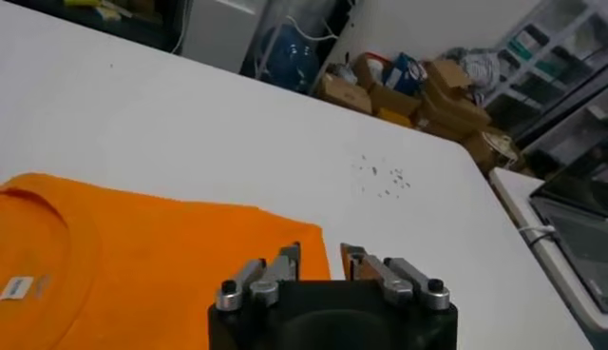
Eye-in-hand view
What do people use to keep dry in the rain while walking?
An umbrella or a raincoat
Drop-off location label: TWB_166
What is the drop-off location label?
TWB_166
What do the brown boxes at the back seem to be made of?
They seem to be made of cardboard.
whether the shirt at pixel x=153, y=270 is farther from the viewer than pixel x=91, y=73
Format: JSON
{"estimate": false}
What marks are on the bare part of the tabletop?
A cluster of small dark specks
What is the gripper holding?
The gripper isn't holding anything.
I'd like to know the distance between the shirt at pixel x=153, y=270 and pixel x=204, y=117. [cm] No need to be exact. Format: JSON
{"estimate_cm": 21}
